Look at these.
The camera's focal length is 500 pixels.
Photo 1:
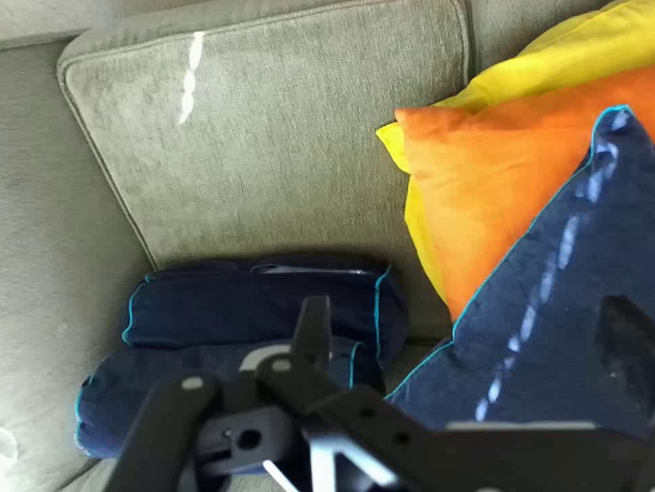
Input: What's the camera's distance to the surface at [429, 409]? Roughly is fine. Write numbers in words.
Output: Twenty-one inches
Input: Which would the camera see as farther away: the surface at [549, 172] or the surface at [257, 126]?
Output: The surface at [257, 126]
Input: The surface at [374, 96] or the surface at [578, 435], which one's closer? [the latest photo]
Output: The surface at [578, 435]
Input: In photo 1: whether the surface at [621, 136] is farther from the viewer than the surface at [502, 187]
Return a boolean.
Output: False
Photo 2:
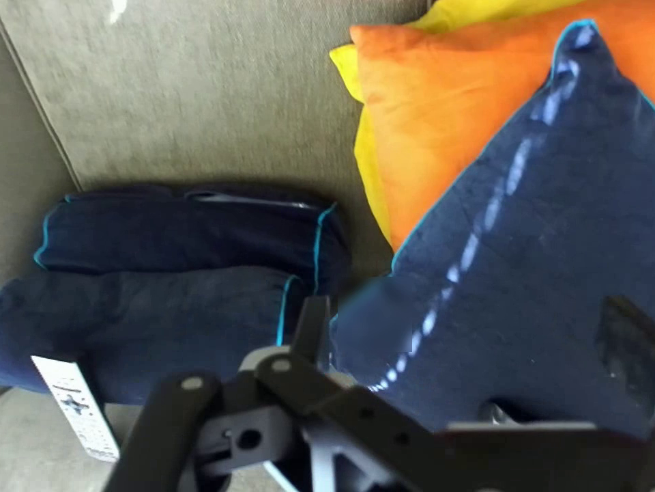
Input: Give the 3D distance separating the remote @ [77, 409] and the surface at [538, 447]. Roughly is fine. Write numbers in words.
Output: Twenty-five inches
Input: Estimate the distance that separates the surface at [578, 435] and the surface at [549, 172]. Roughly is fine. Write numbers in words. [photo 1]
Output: Eighteen inches
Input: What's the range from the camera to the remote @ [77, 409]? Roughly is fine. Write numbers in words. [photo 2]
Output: Twenty-four inches
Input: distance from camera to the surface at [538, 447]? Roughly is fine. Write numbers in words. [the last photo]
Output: Three inches
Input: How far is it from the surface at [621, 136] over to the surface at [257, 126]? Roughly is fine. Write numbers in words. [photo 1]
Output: Eighteen inches
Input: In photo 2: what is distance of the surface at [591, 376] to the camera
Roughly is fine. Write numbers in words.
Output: Sixteen inches
